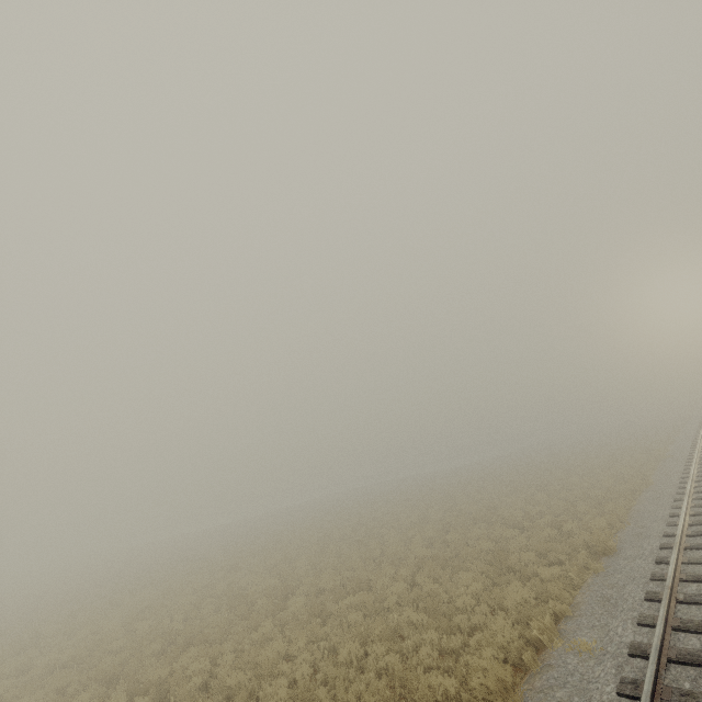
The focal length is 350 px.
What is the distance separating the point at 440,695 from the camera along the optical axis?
704 centimetres

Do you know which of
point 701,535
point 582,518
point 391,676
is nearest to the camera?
point 391,676

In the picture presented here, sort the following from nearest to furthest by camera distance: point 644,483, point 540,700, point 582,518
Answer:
point 540,700 < point 582,518 < point 644,483

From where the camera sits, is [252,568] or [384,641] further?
[252,568]

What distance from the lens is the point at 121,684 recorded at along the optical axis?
1034 cm

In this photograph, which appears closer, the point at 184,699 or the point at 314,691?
the point at 314,691

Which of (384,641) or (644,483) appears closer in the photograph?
(384,641)

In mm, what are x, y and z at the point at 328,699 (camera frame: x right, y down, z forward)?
(-487, 7538, 7598)

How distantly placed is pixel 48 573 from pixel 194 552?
1058 inches

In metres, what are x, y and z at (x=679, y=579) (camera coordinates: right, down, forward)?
(7.57, 5.27, 8.09)

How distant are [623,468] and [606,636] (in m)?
20.4

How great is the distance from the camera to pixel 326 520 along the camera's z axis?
103ft

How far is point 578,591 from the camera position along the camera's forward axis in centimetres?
956

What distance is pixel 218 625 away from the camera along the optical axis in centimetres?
1362

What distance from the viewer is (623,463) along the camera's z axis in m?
26.3

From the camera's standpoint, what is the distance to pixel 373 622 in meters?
11.0

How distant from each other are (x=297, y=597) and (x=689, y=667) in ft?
41.4

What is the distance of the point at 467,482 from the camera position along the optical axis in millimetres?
34812

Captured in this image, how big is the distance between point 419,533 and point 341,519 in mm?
13235
